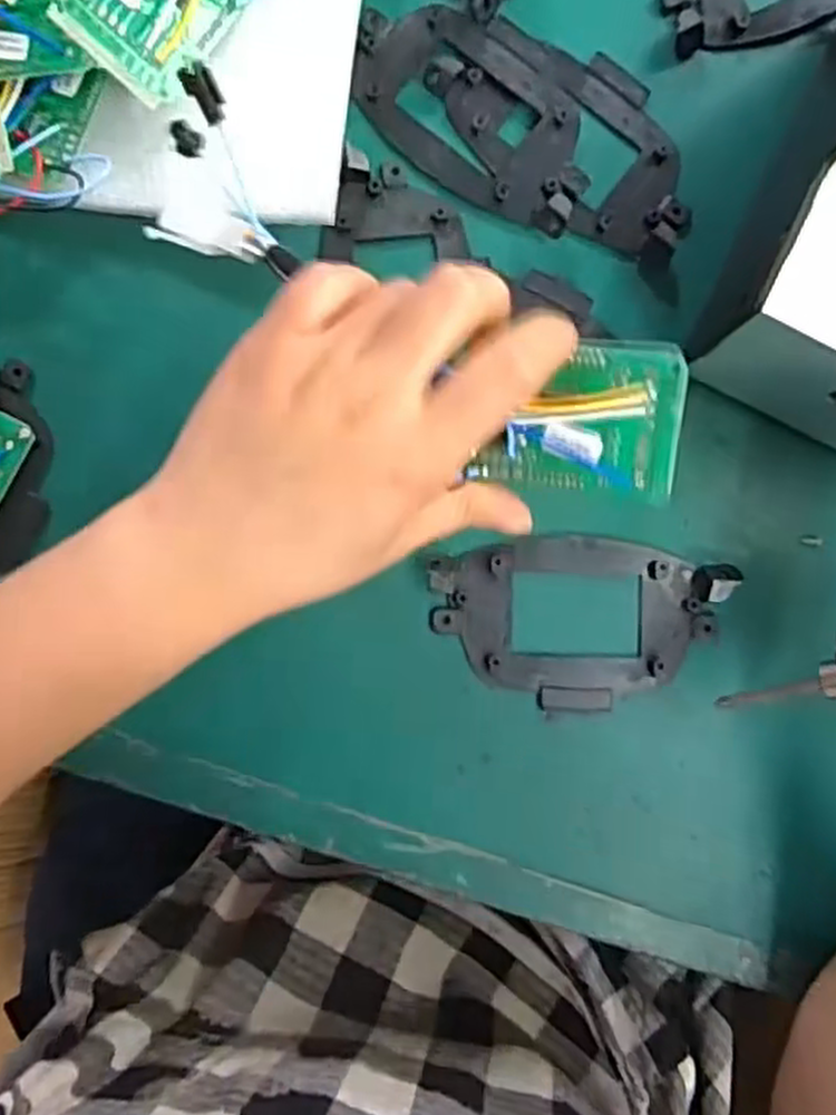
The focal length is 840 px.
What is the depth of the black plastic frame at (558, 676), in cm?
34.7
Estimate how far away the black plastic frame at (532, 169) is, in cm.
35.2
